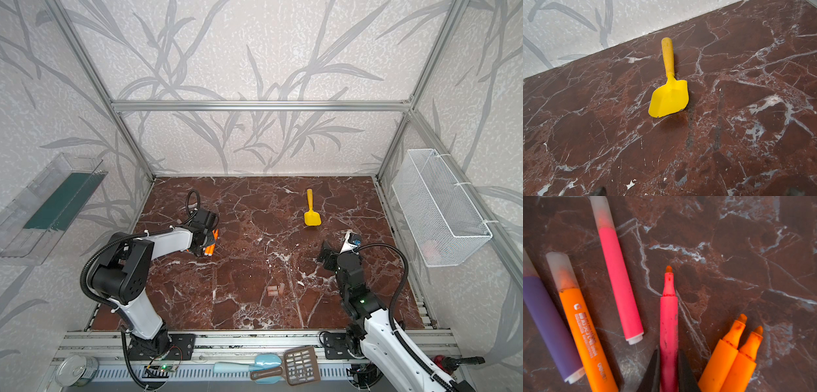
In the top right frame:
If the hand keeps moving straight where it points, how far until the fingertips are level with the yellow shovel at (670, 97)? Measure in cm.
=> 22
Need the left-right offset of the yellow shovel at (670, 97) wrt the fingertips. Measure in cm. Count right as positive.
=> -4
